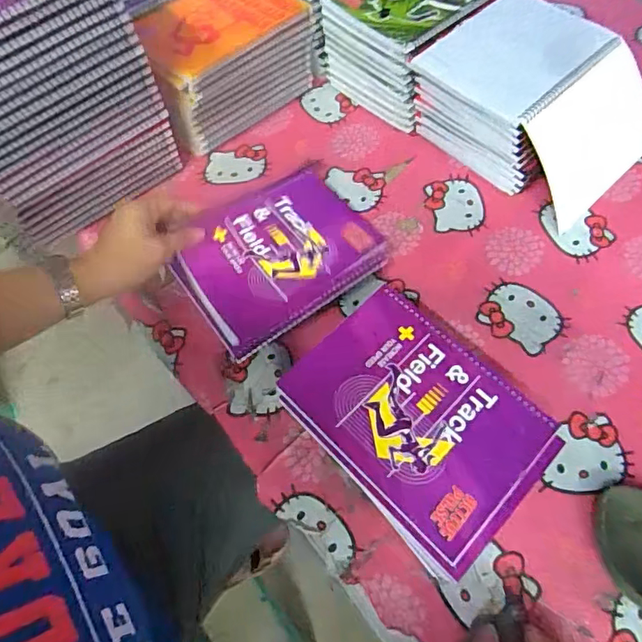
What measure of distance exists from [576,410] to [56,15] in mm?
610

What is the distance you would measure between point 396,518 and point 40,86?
0.508 metres

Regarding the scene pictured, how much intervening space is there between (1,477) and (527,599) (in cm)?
39.8

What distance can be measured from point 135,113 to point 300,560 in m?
0.924

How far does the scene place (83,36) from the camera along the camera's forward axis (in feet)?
1.516

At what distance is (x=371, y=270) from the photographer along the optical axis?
0.547 m

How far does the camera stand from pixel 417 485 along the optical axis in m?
0.406

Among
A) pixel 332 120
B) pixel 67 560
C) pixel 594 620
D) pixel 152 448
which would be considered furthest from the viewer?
pixel 332 120

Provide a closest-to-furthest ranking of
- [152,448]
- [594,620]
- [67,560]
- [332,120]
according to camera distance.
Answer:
1. [67,560]
2. [594,620]
3. [152,448]
4. [332,120]

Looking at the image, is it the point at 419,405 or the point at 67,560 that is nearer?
the point at 67,560

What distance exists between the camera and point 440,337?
0.463 meters

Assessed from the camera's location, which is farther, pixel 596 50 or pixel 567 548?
pixel 596 50

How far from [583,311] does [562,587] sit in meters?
0.268

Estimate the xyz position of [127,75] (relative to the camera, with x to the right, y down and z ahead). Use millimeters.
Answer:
(-207, -263, 515)

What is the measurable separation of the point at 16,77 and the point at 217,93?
229 mm

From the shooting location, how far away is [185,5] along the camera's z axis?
628mm

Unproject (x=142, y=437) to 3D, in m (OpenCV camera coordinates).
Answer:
(-0.200, 0.129, 0.561)

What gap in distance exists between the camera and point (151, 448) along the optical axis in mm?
560

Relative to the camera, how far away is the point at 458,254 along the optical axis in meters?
0.577

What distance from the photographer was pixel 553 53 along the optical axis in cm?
55.0

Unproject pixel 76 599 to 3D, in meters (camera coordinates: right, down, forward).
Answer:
(-0.113, 0.128, 0.234)

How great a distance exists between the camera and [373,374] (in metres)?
0.450

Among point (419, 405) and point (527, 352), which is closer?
point (419, 405)
